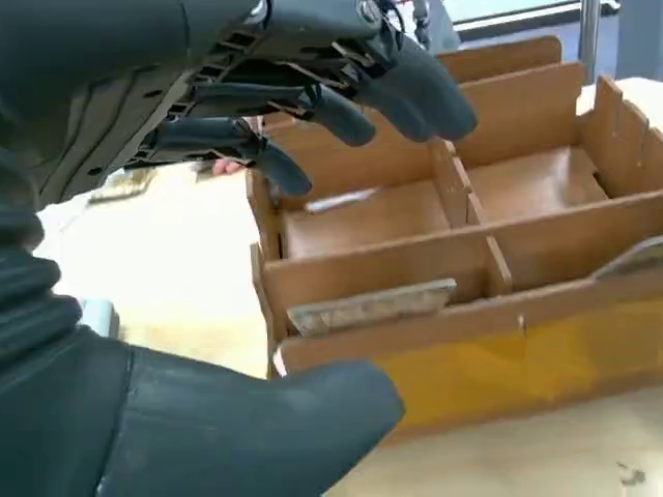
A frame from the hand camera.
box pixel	<539, 260>
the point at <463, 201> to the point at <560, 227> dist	0.05 m
